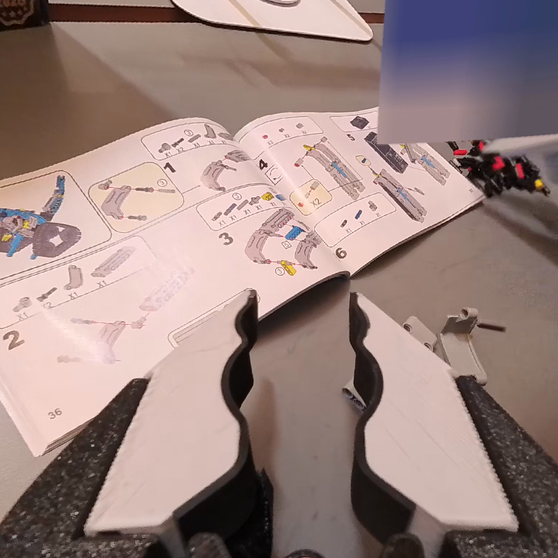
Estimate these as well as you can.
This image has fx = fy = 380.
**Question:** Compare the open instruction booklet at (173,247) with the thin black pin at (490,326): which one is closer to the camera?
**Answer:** open instruction booklet

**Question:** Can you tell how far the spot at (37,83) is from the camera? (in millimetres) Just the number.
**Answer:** 260

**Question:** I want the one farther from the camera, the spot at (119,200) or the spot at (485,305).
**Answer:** spot at (485,305)

